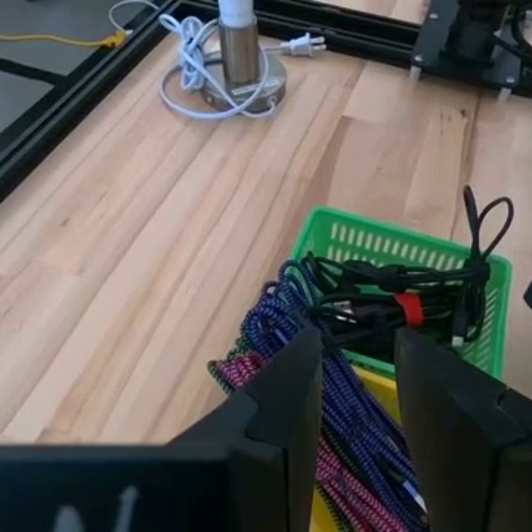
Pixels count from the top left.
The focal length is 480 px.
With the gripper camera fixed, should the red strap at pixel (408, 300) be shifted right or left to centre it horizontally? left
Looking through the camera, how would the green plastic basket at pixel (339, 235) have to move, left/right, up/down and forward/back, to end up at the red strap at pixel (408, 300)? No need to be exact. right: 5 cm; down: 5 cm; back: 4 cm
